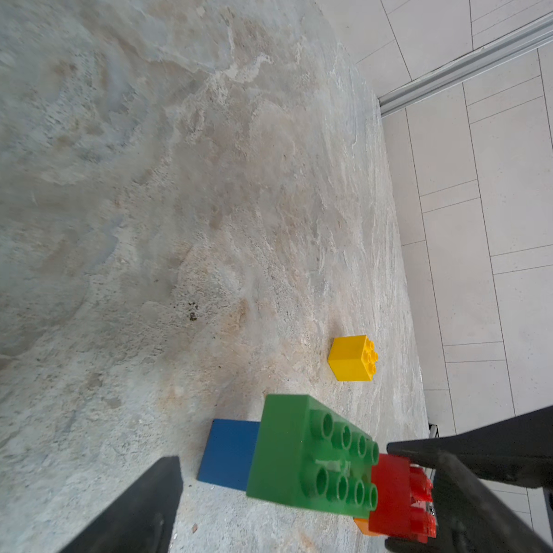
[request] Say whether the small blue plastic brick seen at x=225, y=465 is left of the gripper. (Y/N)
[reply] Y
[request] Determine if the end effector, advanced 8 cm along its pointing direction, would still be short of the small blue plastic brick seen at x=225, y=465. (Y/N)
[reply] N
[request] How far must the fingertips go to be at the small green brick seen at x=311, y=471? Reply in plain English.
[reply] The distance from the fingertips to the small green brick seen at x=311, y=471 is 2 mm.
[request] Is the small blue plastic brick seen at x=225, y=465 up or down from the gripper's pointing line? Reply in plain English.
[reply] In the end effector's frame, the vertical direction toward the small blue plastic brick seen at x=225, y=465 is down.
